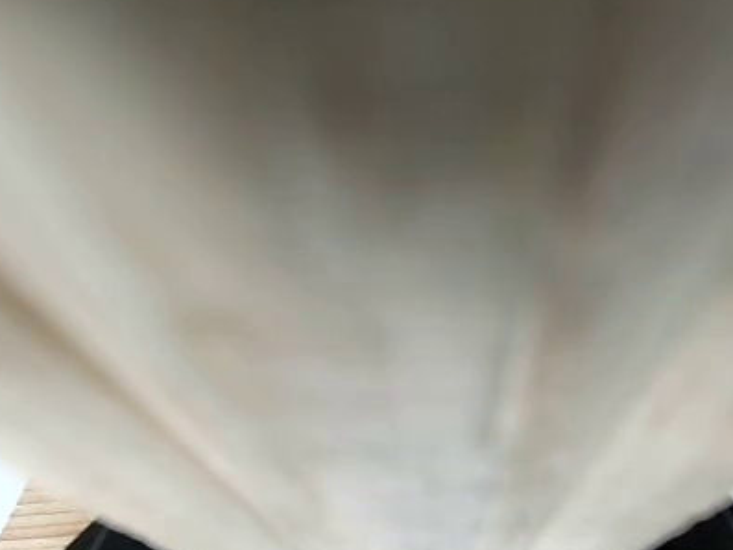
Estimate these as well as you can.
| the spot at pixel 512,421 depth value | 5.0 cm |
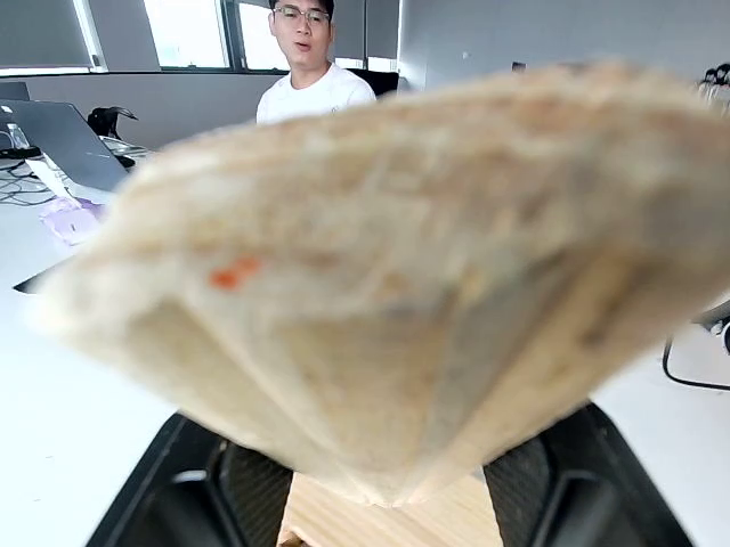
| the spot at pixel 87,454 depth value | 30.0 cm |
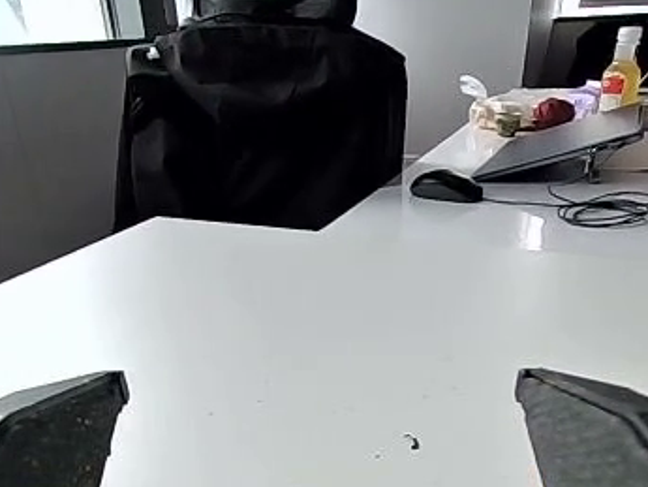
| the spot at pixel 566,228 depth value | 68.7 cm |
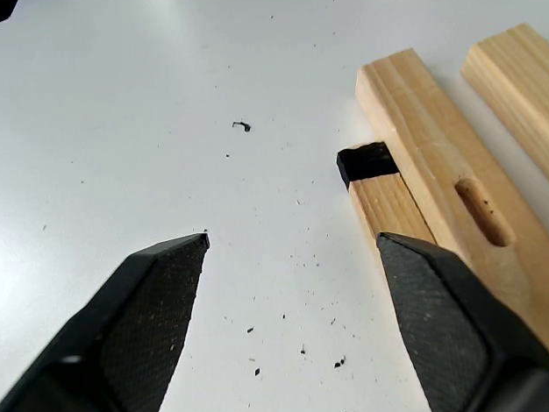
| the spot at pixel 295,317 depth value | 11.9 cm |
